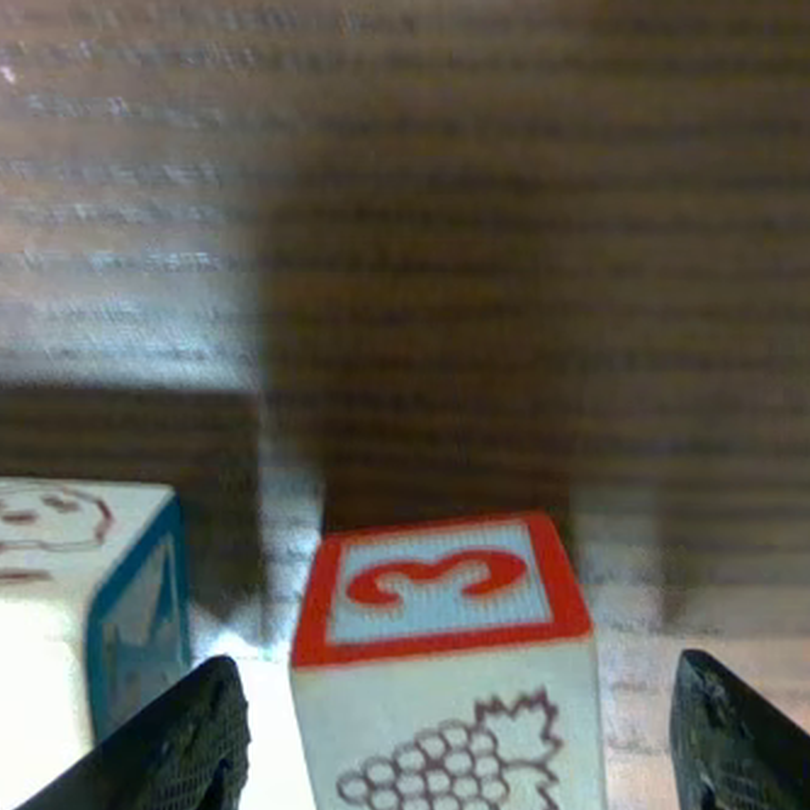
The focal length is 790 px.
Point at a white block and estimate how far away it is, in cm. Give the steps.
Location: (443, 660)
Endpoints: (298, 707), (597, 692)
Size in the image = sqrt((597 - 298)**2 + (707 - 692)**2) = 299 px
True size ~ 3.0 cm
Depth = focal length * true size / size in the image = 790 * 3.0 / 299 = 7.9 cm
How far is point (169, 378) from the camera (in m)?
0.10
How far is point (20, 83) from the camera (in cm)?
8.5
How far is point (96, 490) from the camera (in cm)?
9.7
